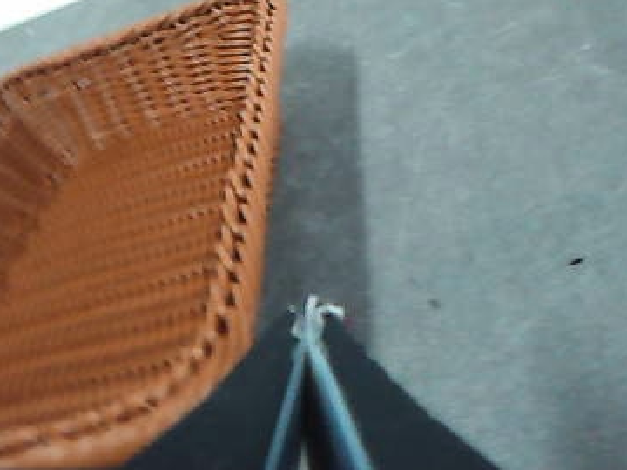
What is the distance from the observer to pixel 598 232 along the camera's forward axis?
0.946 ft

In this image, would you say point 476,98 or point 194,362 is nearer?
point 194,362

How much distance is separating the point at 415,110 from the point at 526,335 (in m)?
0.16

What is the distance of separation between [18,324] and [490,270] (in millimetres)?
210

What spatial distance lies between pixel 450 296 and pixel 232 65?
20.4cm

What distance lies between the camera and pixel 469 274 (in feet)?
0.97

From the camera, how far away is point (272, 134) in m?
0.31

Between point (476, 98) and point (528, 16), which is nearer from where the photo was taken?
point (476, 98)

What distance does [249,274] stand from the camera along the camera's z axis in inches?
9.70

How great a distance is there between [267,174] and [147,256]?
3.71 inches

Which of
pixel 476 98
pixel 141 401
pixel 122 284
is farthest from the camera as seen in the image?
pixel 476 98

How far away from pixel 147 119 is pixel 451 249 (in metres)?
0.21

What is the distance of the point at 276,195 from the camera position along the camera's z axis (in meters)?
0.38

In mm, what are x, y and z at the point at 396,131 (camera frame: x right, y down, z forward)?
(41, -51, 383)

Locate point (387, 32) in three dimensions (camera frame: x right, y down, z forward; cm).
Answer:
(4.4, -12.2, 46.2)

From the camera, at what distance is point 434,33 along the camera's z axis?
44.0 cm

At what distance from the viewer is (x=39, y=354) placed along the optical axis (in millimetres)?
337

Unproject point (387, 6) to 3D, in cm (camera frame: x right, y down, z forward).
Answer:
(4.7, -14.5, 48.8)

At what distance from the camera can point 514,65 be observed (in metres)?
0.39

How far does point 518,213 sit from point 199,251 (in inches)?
5.43

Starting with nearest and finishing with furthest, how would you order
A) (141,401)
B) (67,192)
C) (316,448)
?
1. (316,448)
2. (141,401)
3. (67,192)

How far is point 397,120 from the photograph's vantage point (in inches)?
15.29

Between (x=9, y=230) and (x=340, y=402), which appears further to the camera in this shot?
(x=9, y=230)
